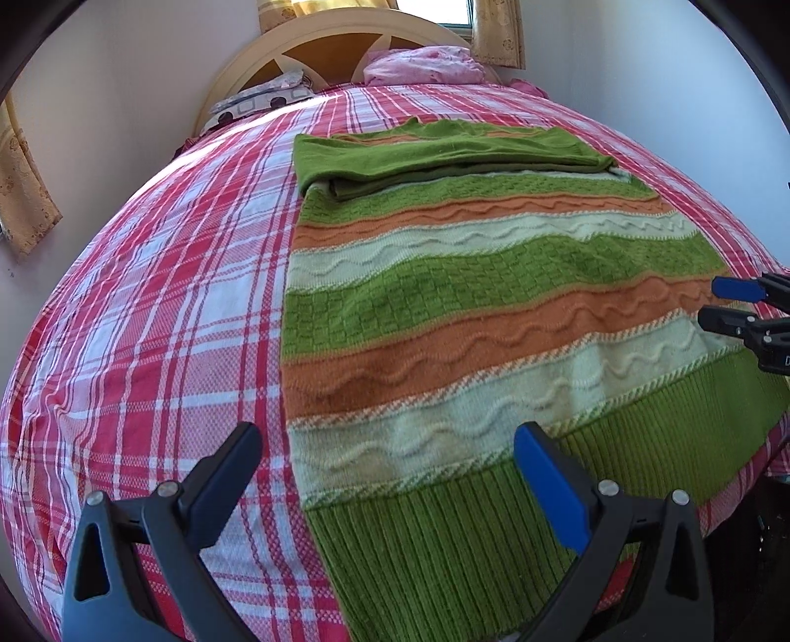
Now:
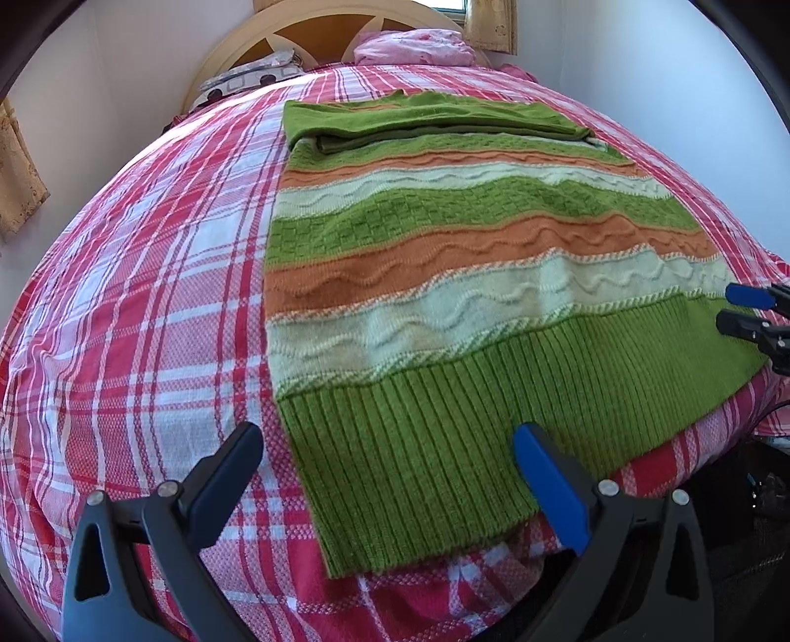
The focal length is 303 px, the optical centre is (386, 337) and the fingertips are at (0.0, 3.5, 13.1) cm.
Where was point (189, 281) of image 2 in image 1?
[201, 359]
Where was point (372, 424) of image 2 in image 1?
[400, 536]
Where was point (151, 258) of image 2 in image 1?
[160, 321]
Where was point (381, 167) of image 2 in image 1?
[402, 225]
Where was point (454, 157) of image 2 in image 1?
[479, 209]
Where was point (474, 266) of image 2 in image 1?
[506, 364]
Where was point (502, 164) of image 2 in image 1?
[531, 217]
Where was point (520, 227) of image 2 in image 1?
[554, 307]
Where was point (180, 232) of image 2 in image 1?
[190, 293]
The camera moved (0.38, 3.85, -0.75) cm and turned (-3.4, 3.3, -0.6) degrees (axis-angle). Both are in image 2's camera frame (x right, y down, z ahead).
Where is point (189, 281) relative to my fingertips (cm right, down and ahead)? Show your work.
Match in image 1: (201, 359)
Lens distortion: too large to triangulate
Depth by eye ≈ 16.3 cm
Right of the camera ≈ -12.7 cm
Down from the camera ≈ -3.6 cm
Offset = (right, down, depth) - fingertips = (-12.7, -3.6, 16.3) - (0.0, 3.5, 13.1) = (-12.7, -7.1, 3.2) cm
Would the fingertips close on that exact spot? no
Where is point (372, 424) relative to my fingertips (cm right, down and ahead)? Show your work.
Match in image 1: (400, 536)
Lens distortion: too large to triangulate
Depth by eye ≈ 11.0 cm
Right of the camera = (x - centre x) * depth / focal length = (372 - 386) * 11.0 / 303 = -0.5 cm
Down from the camera = (y - centre y) * depth / focal length = (424 - 337) * 11.0 / 303 = 3.2 cm
Offset = (right, down, depth) - fingertips = (-0.5, 3.2, 11.0) - (0.0, 3.5, 13.1) = (-0.5, -0.3, -2.1) cm
Would the fingertips close on that exact spot? yes
